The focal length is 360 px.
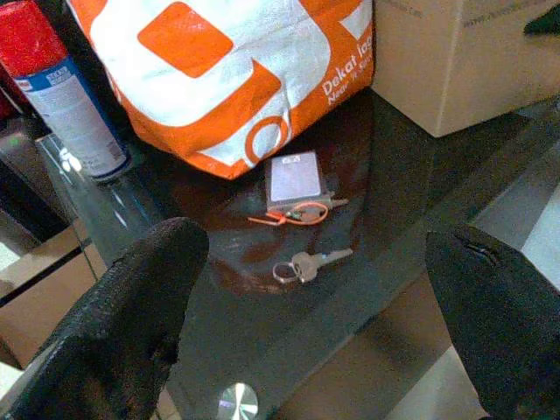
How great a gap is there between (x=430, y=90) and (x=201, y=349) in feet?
1.149

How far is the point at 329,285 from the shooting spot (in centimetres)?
31.6

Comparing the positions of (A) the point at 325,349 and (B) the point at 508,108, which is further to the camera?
(B) the point at 508,108

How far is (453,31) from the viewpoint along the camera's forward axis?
325 mm

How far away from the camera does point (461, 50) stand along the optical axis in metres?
0.332

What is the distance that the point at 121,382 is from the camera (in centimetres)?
6.3

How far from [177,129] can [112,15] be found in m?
0.111

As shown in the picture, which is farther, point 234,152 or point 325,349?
point 234,152

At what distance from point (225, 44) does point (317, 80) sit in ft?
0.391

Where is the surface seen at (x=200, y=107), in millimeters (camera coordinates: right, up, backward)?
(-78, 103, -347)

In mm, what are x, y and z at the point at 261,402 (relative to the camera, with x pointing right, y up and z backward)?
(-15, -142, -269)

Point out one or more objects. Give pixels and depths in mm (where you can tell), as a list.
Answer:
- small grey tag [297, 179]: 397 mm
- orange cord [293, 213]
- keys [308, 261]: 332 mm

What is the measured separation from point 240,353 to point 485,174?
0.300 meters

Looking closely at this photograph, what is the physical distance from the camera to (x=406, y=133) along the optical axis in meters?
0.425

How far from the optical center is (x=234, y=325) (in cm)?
31.0

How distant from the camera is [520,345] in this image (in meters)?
0.065

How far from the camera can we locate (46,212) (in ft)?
3.211

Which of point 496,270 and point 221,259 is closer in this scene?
point 496,270
